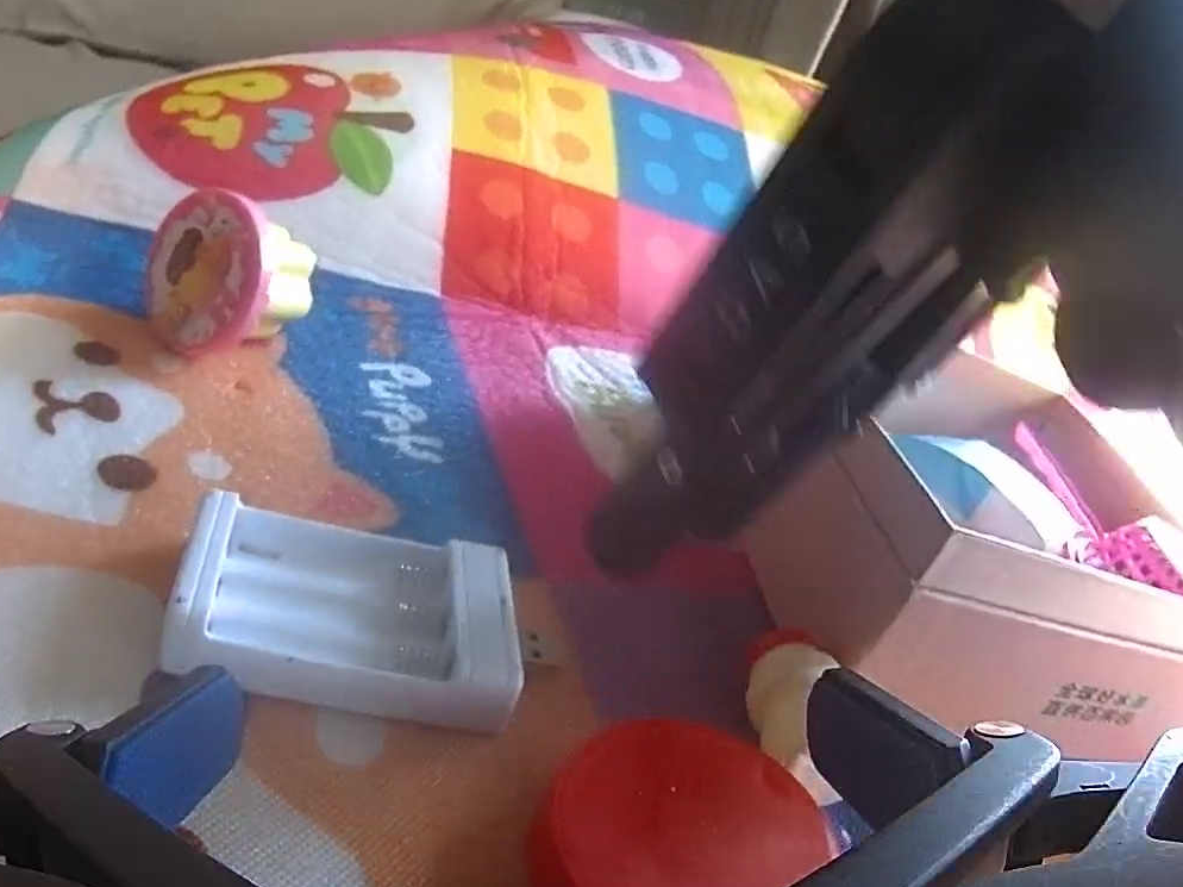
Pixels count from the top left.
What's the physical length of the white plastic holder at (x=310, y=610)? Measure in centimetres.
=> Roughly 7.5 cm.
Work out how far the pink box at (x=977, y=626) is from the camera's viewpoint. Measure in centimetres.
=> Roughly 20.7 cm.
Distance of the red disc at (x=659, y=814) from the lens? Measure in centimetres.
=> Roughly 16.4 cm.
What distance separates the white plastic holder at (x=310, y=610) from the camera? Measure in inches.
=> Roughly 7.5 in.
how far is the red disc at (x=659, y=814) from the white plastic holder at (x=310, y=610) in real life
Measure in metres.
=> Roughly 0.087 m.
